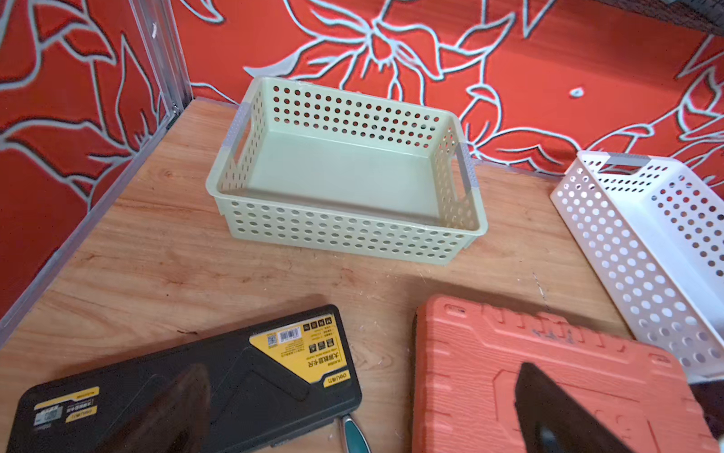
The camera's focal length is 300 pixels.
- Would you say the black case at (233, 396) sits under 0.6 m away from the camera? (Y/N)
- Y
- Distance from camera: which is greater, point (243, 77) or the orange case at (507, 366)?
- point (243, 77)
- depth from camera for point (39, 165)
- about 0.302 m
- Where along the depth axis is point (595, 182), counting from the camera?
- about 0.419 m
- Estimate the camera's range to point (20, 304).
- about 0.295 m
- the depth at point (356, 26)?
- about 0.405 m
